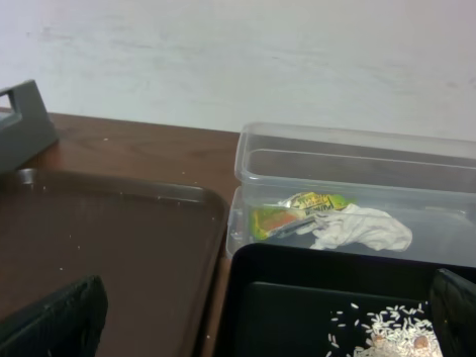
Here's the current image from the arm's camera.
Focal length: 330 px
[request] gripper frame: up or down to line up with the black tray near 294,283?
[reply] Down.
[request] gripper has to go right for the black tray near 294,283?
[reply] Yes.
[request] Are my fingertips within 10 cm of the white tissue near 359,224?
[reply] No.
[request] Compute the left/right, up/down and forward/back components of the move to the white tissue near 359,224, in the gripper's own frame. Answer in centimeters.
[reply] Right: 10.2 cm; down: 11.2 cm; forward: 22.2 cm.
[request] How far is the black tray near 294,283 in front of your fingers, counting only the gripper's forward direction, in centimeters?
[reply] 17.2 cm.
